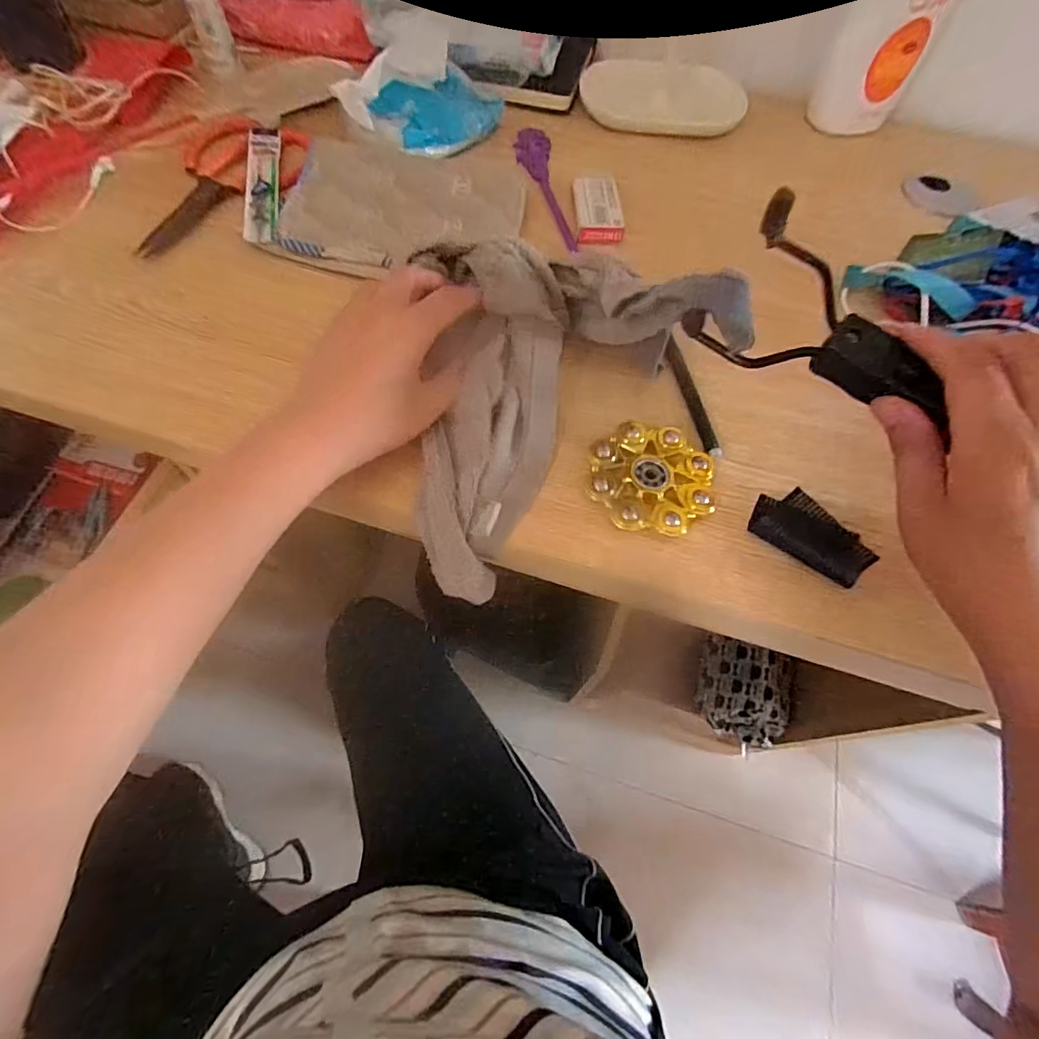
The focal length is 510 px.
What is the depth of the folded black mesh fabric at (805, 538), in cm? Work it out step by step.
Edge pixels: (756, 499), (869, 567)
Real size ≈ 7.8 cm
Size in pixels = sqrt((869 - 756)^2 + (567 - 499)^2) = 132 px
Depth = focal length * real size / size in pixels = 510 * 7.8 / 132 = 30.1 cm
